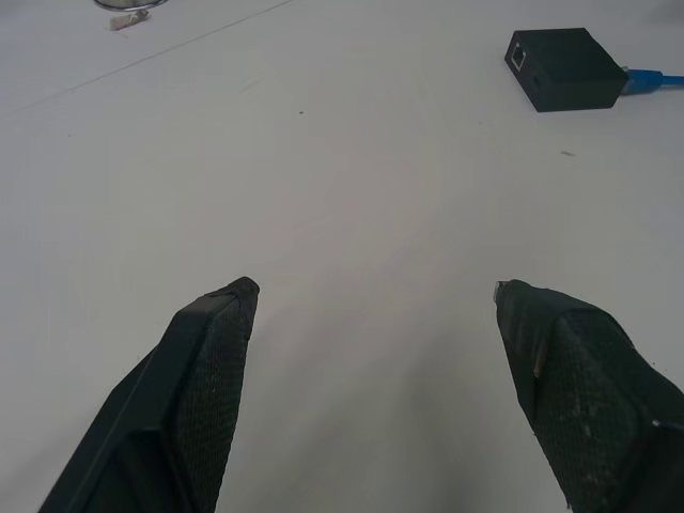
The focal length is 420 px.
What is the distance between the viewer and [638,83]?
0.230 metres

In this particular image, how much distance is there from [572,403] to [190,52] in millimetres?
292

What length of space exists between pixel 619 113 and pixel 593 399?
0.225m

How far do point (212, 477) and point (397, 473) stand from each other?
0.063 metres

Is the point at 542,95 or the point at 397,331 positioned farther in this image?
the point at 542,95

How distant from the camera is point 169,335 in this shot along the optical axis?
72 mm

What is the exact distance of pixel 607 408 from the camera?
0.199 feet

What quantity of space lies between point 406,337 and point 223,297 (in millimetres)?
75

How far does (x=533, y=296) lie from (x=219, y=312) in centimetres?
6.2

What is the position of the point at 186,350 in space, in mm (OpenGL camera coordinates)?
(-25, -15, -68)

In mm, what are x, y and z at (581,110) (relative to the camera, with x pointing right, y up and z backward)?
(133, 82, -231)

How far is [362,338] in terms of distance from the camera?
0.474 feet

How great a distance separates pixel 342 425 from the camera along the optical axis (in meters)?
0.126

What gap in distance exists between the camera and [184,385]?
0.205ft

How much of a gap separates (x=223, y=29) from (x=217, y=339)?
0.932ft

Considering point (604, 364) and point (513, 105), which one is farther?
point (513, 105)

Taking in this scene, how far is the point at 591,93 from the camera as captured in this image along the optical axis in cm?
22.2

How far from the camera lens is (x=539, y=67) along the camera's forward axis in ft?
0.739

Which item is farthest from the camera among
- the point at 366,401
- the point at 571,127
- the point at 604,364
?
the point at 571,127

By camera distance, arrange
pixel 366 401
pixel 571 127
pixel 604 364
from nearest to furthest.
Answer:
pixel 604 364 < pixel 366 401 < pixel 571 127

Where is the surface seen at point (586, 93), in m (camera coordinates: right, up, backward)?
(0.130, 0.088, -0.222)

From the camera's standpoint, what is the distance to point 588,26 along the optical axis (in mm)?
283
